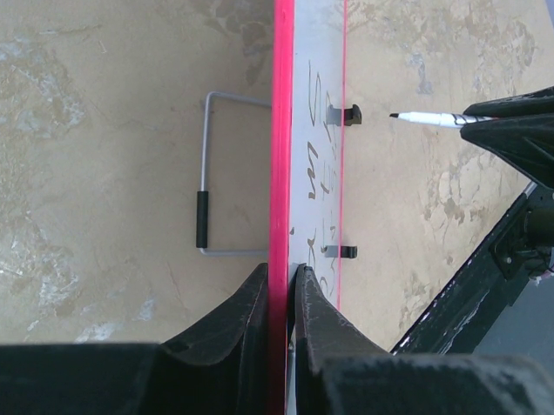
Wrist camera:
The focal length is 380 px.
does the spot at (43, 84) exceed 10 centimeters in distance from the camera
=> Yes
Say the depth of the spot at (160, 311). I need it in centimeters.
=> Approx. 34.4 centimeters
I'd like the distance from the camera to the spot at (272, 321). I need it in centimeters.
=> Approx. 11.1 centimeters
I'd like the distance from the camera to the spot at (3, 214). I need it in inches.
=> Approx. 11.6 inches
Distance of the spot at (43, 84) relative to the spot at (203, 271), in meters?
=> Approx. 0.201 meters
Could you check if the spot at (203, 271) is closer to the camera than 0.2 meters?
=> No
